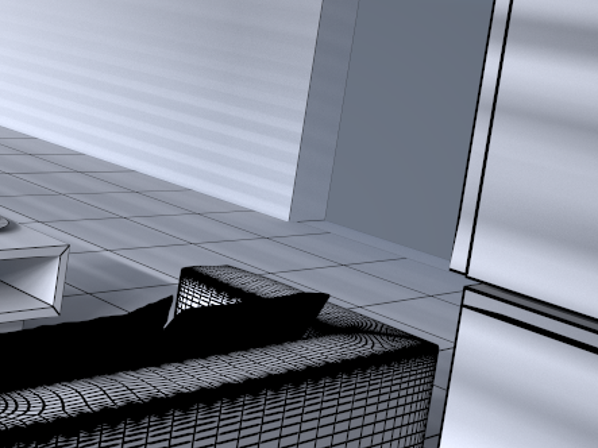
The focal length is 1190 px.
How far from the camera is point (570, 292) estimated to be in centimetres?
127

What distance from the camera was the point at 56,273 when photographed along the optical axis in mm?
4602

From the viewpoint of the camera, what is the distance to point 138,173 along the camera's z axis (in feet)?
28.2

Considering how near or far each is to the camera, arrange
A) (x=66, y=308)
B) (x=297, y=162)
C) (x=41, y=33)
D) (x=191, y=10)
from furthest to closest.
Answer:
(x=41, y=33), (x=191, y=10), (x=297, y=162), (x=66, y=308)

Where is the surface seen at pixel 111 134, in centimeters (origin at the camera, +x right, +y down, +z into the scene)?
(-140, -67, 886)

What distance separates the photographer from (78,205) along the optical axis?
7.20m

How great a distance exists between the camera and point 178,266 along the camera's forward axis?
6146 mm

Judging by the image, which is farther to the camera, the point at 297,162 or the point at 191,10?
the point at 191,10

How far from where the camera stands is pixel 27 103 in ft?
31.3

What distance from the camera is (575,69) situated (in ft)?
4.09

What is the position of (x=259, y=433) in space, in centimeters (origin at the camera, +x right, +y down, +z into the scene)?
(-10, 50, 296)

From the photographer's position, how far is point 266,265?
647 cm

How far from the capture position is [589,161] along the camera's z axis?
124 centimetres

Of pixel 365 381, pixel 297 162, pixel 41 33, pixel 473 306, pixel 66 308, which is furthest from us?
pixel 41 33

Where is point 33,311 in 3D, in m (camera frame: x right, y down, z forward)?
(-1.00, 0.32, 4.55)

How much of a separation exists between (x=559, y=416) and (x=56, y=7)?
334 inches

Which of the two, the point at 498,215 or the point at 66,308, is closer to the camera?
the point at 498,215

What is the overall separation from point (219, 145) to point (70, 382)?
548 centimetres

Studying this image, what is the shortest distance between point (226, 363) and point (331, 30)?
484 centimetres

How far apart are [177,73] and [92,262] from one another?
2719mm

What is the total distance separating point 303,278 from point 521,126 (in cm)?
504

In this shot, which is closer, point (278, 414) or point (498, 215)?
point (498, 215)

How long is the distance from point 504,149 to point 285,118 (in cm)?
642
